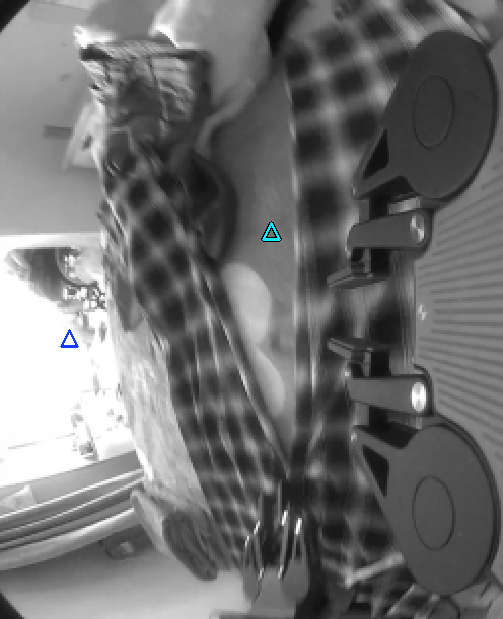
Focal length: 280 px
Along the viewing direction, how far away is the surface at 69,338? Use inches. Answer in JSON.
{"result_in": 76.2}
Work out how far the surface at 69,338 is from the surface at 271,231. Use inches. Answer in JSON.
{"result_in": 90.2}
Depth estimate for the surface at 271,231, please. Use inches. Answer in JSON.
{"result_in": 11.9}
